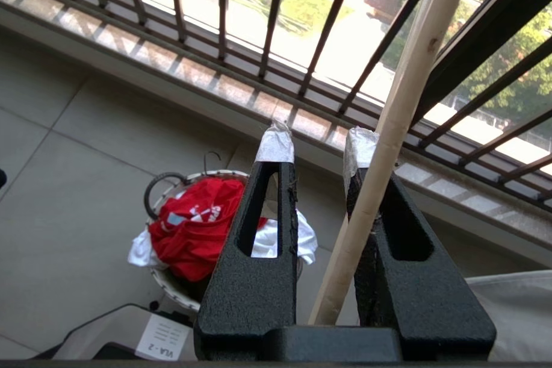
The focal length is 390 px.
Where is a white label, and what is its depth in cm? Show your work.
Pixel: (162, 340)
Endpoints: (143, 333), (181, 349)
Apparent size = sqrt((181 - 143)^2 + (349 - 333)^2) = 41 px
Real size ≈ 10.0 cm
Depth = focal length * real size / apparent size = 390 * 10.0 / 41 = 95.1 cm
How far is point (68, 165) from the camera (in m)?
1.28
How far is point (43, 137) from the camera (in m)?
1.30
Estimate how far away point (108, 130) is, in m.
1.34
